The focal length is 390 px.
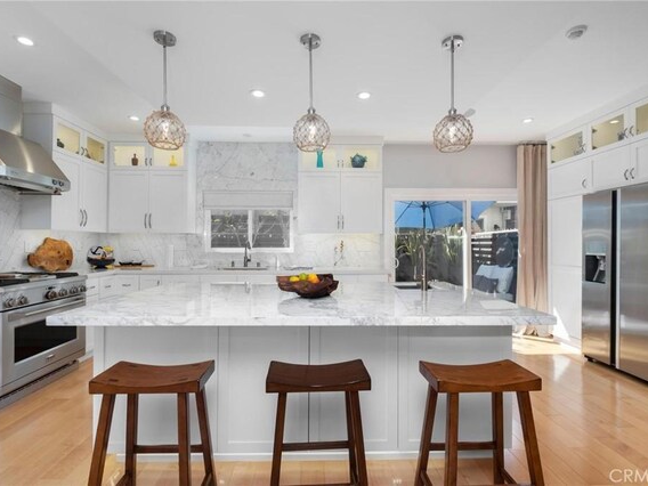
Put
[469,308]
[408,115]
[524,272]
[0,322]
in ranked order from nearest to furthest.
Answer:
[469,308] → [0,322] → [408,115] → [524,272]

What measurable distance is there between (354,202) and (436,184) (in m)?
1.31

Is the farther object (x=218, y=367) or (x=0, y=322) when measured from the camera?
(x=0, y=322)

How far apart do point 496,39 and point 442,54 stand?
340 millimetres

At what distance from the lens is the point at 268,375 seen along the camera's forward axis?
65.7 inches

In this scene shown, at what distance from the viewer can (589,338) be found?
4.02 m

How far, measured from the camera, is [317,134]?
94.8 inches

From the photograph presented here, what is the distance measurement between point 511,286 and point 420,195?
5.93 feet

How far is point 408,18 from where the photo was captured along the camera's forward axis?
7.23 feet

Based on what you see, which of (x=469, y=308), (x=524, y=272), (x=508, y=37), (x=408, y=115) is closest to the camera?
(x=469, y=308)

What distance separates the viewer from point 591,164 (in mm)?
4186

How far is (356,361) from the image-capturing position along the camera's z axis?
6.11 feet

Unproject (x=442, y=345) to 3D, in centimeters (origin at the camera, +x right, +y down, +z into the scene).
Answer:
(64, 55, 211)

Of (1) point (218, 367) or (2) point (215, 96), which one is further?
(2) point (215, 96)

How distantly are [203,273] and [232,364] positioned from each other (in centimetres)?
274

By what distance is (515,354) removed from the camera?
14.1 ft

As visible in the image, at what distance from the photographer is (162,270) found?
460 cm

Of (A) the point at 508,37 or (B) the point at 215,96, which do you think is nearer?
(A) the point at 508,37

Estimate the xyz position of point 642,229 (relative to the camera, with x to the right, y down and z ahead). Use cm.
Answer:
(276, -11, 342)

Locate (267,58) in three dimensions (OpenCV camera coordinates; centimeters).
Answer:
(-39, -127, 267)

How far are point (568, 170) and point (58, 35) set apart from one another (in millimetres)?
5029

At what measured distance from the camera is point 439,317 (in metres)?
1.70

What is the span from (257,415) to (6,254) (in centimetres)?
315
